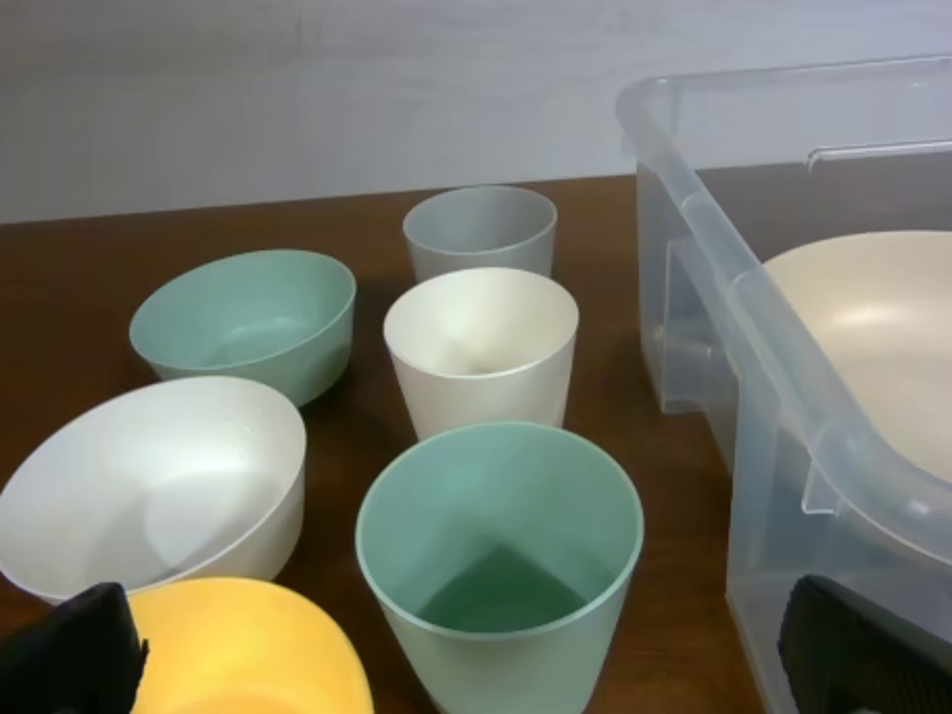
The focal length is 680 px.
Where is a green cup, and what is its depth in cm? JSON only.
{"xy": [500, 514], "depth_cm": 23.2}
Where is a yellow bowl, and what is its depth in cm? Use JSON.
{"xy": [253, 685], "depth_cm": 23.3}
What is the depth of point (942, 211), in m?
0.34
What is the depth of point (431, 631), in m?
0.16
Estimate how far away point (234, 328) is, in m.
0.42
